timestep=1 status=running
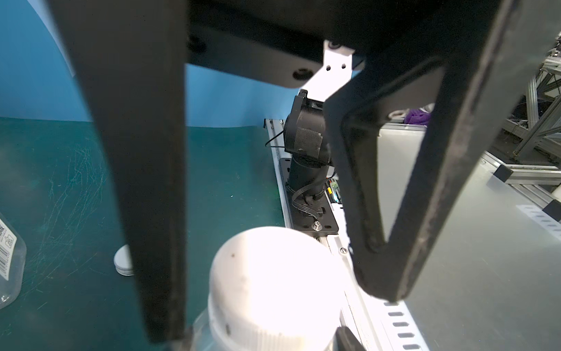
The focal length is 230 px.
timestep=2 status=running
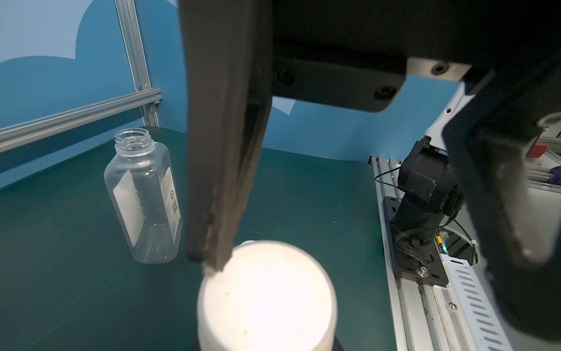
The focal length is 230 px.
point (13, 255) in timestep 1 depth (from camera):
0.21 m
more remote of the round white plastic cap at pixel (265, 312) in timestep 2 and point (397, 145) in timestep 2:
Point (397, 145) in timestep 2
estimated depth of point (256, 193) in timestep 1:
0.39 m
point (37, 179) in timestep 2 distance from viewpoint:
0.42 m
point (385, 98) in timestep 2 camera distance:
0.09 m
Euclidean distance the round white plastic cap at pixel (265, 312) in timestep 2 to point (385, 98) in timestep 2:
0.08 m
